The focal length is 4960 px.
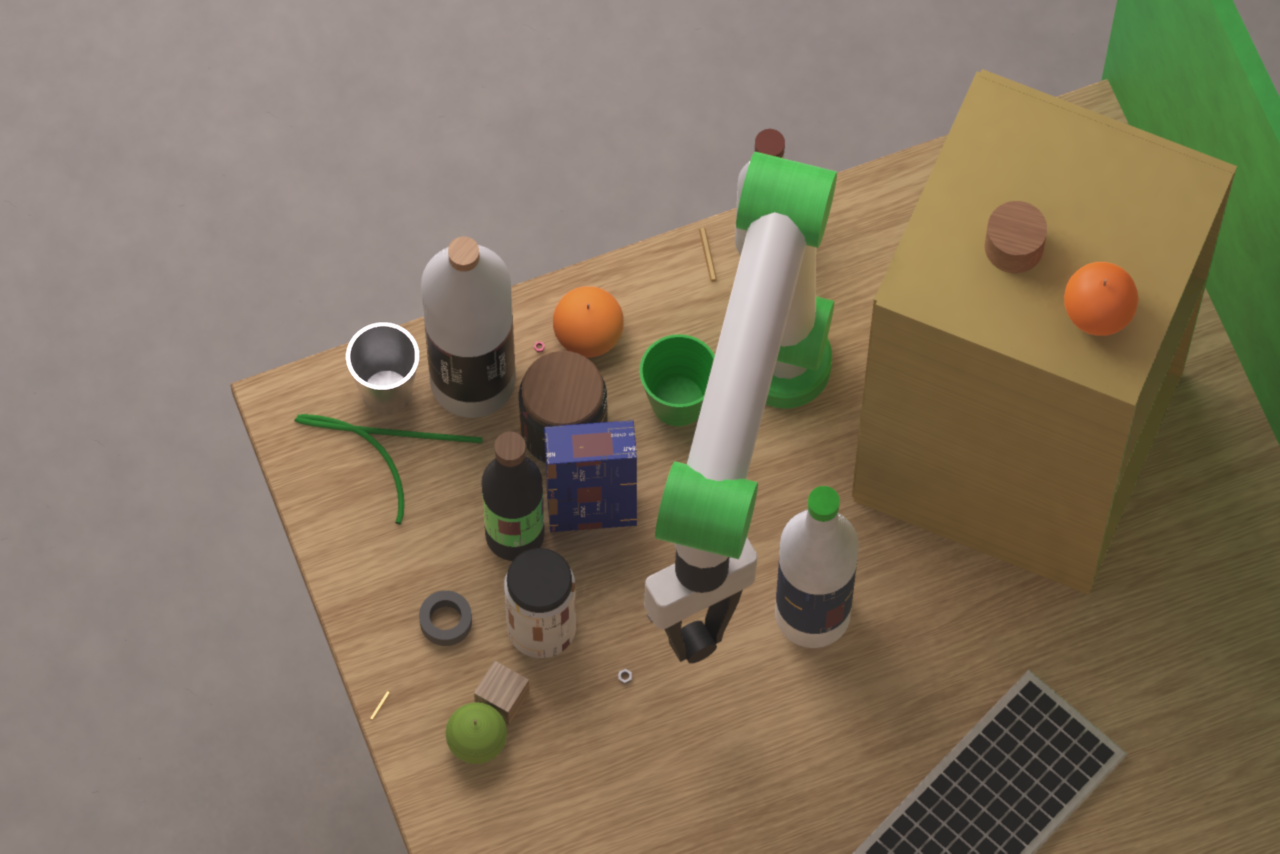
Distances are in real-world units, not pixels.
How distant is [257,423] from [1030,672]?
32.44 inches

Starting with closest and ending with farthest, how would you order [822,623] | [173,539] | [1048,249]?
1. [1048,249]
2. [822,623]
3. [173,539]

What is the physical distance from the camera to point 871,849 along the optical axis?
4859mm

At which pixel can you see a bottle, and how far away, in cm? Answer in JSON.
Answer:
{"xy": [512, 499], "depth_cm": 485.4}

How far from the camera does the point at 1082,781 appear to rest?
488.7cm

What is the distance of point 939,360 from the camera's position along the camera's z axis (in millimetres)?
4623

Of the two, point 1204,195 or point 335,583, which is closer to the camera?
point 1204,195

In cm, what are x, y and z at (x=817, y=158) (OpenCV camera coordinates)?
(21.5, -32.6, 602.7)

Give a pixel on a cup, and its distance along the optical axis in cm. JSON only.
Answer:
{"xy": [383, 366], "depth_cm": 506.1}

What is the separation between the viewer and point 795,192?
4.550 metres

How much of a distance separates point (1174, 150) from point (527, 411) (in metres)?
0.732

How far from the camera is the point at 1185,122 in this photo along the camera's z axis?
4.972 m

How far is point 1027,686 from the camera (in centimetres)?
492.5

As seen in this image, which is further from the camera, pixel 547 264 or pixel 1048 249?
pixel 547 264

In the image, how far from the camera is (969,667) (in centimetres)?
495.1

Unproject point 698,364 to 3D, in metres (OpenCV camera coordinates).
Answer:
(0.059, -0.063, 5.033)

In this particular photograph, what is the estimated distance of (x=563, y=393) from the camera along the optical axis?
4949mm

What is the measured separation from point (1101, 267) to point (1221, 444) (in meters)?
0.573

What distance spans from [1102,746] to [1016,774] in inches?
3.55
